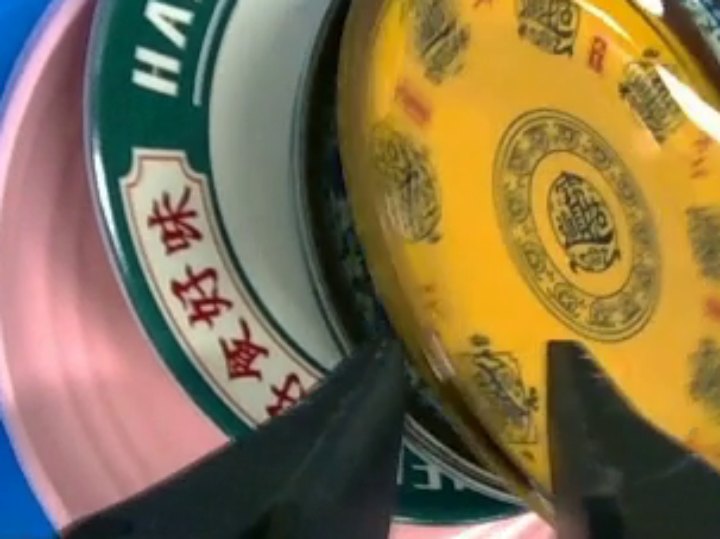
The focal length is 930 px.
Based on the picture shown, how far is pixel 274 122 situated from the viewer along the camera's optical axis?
204 mm

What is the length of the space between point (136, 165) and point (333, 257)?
0.136ft

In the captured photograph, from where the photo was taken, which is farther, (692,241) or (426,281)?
(692,241)

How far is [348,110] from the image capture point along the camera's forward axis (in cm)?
17.7

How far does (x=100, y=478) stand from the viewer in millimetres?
187

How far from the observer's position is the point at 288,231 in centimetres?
20.6

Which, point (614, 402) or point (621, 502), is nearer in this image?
point (621, 502)

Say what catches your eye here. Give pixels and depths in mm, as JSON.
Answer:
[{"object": "pink plate", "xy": [53, 340], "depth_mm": 185}]

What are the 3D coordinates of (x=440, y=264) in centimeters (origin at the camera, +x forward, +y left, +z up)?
(19.2, -1.7, 0.1)

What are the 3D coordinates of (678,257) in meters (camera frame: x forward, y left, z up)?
(0.223, -0.079, 0.003)

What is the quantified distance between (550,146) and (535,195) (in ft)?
0.041

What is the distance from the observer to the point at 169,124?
19.2cm

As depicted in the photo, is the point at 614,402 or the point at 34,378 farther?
the point at 34,378

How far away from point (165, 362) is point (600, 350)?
0.312 feet

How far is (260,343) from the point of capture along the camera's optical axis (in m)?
0.199

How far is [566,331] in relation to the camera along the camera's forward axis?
0.681ft

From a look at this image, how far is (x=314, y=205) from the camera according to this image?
192 millimetres

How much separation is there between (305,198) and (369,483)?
7.9cm
